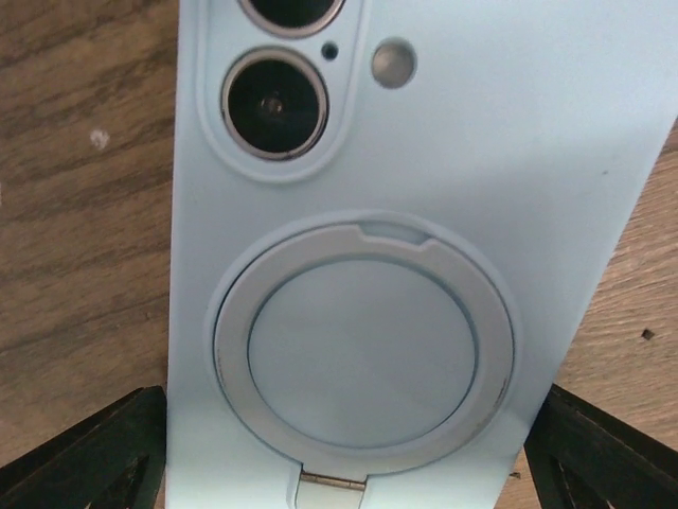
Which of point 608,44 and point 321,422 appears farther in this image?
point 321,422

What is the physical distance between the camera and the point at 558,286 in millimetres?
71

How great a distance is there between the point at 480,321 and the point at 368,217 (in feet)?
0.090

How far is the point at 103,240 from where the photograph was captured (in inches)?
3.36

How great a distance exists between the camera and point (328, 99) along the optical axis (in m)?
0.061

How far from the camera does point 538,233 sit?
0.068m

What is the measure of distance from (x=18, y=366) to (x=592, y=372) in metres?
0.134

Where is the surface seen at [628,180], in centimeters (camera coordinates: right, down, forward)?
(4.5, -1.2, 6.4)

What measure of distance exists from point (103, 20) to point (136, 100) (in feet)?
0.043

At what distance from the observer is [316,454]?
0.085m

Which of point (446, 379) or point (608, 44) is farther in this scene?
point (446, 379)

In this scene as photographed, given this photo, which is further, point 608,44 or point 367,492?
point 367,492

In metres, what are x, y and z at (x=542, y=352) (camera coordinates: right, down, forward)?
(0.037, 0.017, 0.076)

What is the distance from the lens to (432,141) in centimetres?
6.3

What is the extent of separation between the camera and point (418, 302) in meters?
0.073

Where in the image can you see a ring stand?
(366, 339)

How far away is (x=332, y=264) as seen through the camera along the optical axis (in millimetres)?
71
